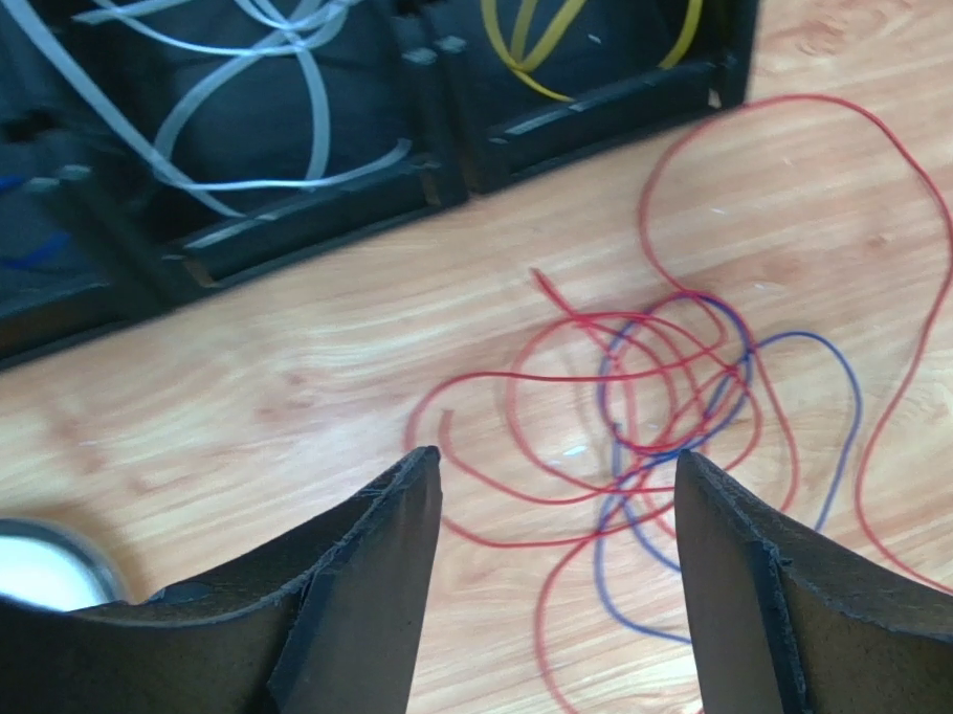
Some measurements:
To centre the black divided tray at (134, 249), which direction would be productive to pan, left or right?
Left.
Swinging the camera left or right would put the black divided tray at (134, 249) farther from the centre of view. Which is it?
Right.
